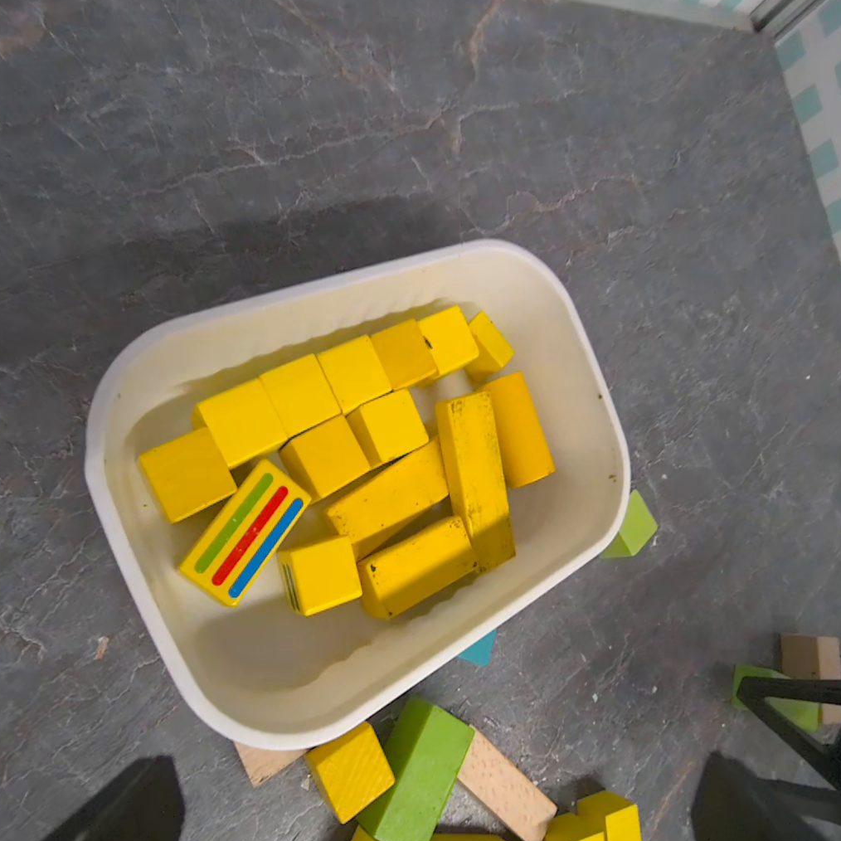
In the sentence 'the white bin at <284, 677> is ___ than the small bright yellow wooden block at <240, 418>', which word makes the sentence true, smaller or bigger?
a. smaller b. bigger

b

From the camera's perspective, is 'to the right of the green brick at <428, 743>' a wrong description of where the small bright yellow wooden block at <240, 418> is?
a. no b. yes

b

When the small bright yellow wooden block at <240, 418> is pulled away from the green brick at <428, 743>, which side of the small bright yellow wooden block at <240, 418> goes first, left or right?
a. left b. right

a

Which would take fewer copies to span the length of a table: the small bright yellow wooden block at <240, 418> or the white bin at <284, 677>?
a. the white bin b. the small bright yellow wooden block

a

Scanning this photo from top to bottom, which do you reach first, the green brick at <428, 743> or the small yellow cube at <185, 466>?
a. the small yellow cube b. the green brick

a

